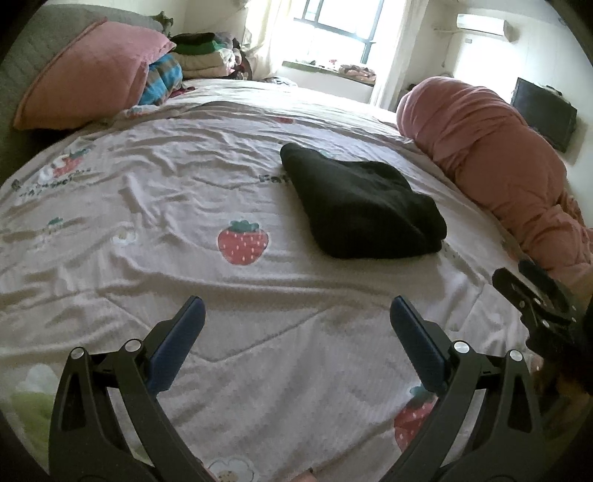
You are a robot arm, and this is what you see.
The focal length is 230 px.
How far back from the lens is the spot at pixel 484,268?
The depth is 11.4 in.
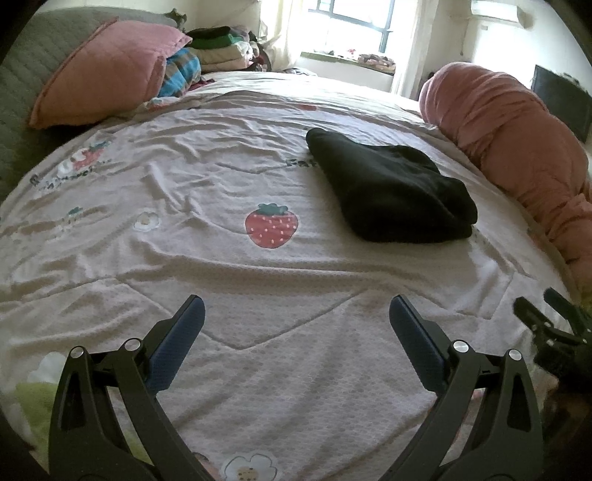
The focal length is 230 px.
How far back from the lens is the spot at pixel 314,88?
The depth is 39.8 in.
